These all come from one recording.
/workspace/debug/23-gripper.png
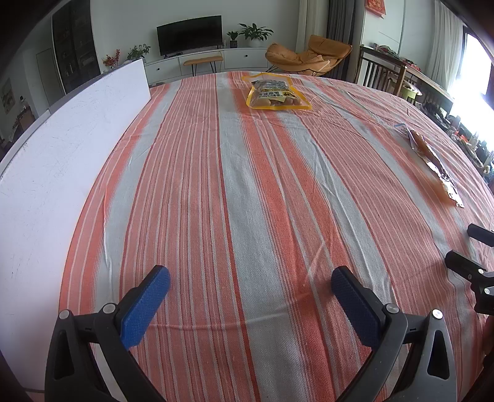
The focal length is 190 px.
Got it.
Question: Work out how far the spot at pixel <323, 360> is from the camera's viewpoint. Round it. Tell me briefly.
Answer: I'd say 8 cm.

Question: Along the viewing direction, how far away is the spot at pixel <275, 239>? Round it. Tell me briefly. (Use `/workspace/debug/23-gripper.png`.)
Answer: That's 12 cm.

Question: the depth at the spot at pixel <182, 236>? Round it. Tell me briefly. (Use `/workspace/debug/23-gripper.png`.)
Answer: It's roughly 12 cm from the lens.

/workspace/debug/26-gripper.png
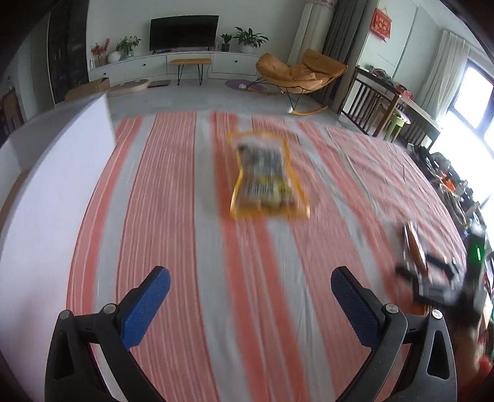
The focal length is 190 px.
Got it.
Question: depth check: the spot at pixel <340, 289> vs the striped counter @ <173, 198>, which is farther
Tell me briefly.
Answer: It's the striped counter @ <173, 198>.

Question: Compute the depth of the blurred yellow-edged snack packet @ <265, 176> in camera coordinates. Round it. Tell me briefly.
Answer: Somewhere near 24 cm.

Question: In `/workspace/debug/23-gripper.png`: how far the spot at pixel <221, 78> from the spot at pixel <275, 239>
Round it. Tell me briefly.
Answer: Roughly 39 cm.

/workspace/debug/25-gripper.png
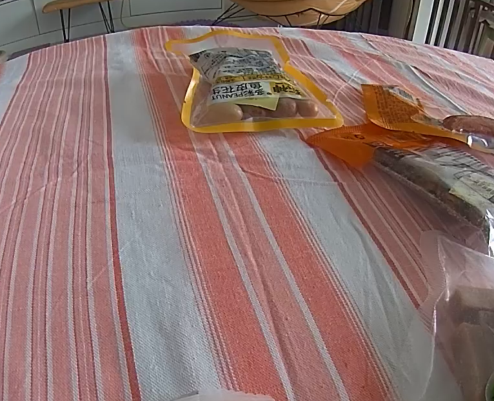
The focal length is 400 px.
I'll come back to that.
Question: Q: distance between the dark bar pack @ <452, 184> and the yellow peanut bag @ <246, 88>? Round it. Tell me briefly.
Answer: About 12 cm.

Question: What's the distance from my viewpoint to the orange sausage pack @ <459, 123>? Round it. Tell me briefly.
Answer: About 25 cm from the camera.

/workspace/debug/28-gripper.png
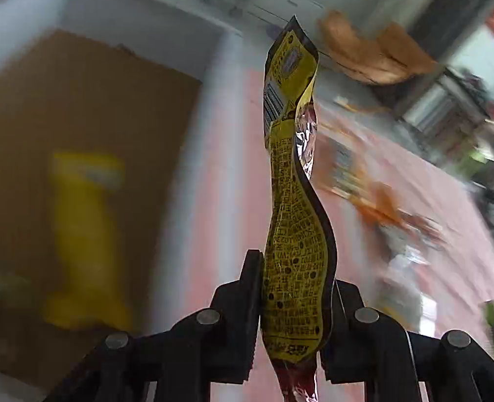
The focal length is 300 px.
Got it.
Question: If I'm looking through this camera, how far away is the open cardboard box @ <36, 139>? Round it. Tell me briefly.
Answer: Around 25 cm.

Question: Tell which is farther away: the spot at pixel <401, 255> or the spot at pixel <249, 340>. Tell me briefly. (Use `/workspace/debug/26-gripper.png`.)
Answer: The spot at pixel <401, 255> is the more distant one.

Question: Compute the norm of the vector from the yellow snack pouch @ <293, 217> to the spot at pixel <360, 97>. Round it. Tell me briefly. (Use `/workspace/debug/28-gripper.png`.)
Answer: Approximately 244 cm.

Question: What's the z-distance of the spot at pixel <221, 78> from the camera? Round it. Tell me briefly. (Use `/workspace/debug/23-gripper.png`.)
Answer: It's 34 cm away.

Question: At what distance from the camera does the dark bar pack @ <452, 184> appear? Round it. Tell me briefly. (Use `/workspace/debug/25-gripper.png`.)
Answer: Looks like 18 cm.

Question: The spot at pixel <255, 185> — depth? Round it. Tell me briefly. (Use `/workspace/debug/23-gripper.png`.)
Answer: It's 15 cm away.

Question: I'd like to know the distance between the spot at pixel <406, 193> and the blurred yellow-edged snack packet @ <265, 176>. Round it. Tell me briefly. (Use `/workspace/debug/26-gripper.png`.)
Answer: Estimated: 37 cm.

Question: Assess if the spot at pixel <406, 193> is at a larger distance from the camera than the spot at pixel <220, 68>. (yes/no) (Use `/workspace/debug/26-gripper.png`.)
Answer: no

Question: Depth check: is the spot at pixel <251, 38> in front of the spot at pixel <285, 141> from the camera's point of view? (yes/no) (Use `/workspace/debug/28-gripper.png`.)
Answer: no

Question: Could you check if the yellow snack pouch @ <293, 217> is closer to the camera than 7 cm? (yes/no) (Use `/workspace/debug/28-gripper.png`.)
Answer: no

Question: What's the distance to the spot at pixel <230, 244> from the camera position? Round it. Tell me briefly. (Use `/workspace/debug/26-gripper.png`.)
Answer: Somewhere near 20 cm.

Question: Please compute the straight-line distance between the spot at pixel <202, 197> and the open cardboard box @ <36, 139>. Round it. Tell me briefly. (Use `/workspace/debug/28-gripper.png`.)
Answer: Close to 19 cm.

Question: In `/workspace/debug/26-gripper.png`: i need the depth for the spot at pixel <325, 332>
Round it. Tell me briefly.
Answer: It's roughly 16 cm from the lens.

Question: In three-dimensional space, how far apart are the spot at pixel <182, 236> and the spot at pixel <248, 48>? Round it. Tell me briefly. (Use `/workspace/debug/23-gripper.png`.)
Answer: About 265 cm apart.

